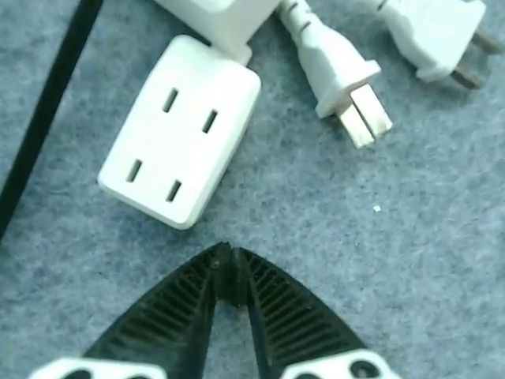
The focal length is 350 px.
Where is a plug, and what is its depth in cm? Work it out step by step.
Location: (181, 133)
Edges: (142, 210), (222, 54)
Apparent size = √((222 − 142)² + (210 − 54)²) = 175 px
Physical size ≈ 5.0 cm
Depth = focal length × physical size / apparent size = 350 × 5.0 / 175 = 10.0 cm
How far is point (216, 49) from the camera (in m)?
0.101
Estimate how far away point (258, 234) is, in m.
0.122
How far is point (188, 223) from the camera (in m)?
0.103
